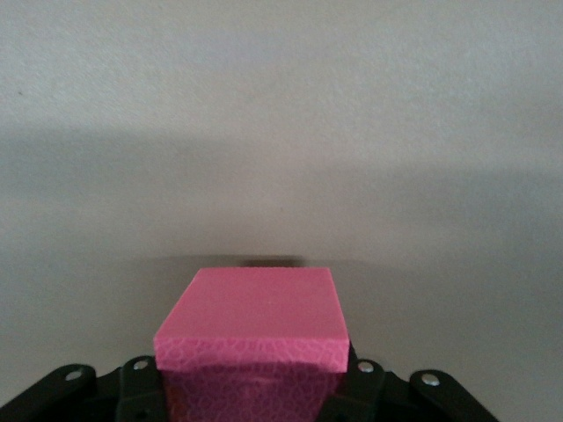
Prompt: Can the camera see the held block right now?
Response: yes

